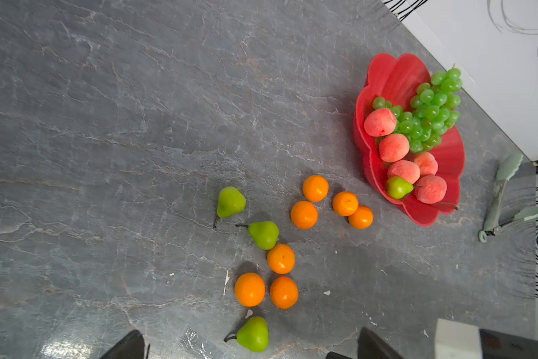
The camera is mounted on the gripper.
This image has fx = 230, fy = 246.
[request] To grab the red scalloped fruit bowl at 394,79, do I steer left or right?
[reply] right
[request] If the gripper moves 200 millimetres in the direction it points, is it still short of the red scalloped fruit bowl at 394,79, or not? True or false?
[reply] true
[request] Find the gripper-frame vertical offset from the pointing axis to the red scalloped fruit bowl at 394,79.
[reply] up: 94 millimetres
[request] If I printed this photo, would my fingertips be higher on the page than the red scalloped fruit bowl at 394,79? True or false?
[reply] false
